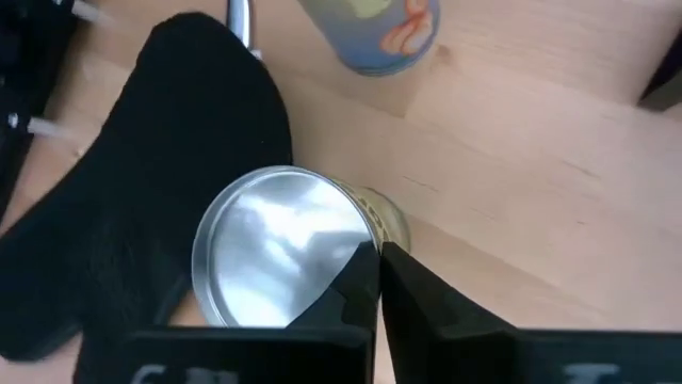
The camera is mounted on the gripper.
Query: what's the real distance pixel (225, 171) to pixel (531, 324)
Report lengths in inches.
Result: Looks like 7.3 inches.
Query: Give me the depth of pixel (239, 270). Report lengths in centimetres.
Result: About 12.3 centimetres.
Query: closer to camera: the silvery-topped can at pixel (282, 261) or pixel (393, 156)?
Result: The silvery-topped can at pixel (282, 261) sits closer.
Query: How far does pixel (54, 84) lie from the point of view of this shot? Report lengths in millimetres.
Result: That's 302 millimetres.
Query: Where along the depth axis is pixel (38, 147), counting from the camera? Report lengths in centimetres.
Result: 30.6 centimetres.
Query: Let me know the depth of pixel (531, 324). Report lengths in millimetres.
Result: About 174 millimetres from the camera.
